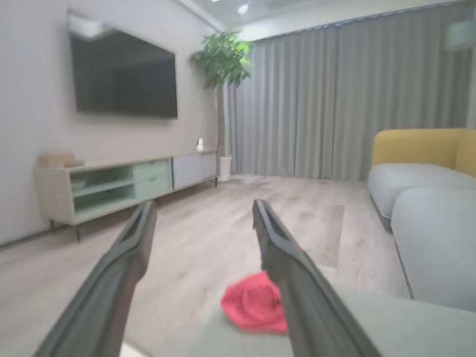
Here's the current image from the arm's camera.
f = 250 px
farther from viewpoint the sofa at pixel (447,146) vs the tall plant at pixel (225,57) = tall plant
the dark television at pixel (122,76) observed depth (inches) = 83
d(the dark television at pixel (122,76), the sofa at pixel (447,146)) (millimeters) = 2939
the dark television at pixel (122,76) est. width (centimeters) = 70
